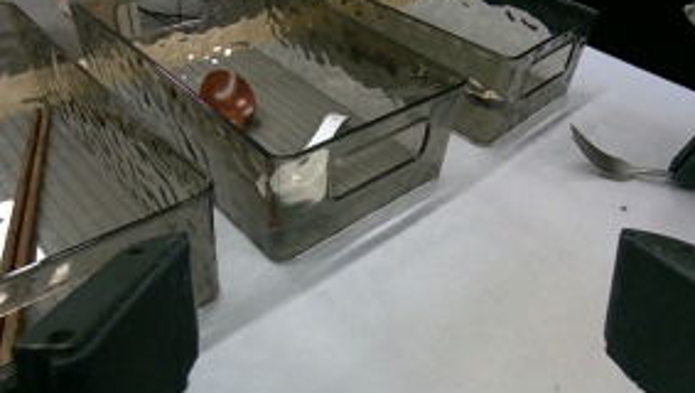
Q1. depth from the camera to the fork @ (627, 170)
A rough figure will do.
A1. The fork @ (627, 170) sits about 41 centimetres away.

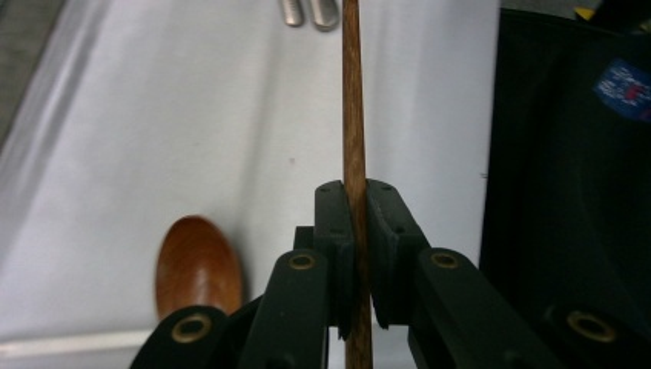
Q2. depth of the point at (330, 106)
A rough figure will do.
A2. The point at (330, 106) sits about 19 centimetres away.

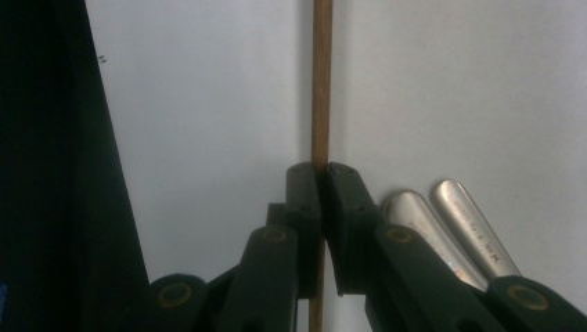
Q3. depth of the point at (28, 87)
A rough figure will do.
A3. The point at (28, 87) sits about 13 centimetres away.

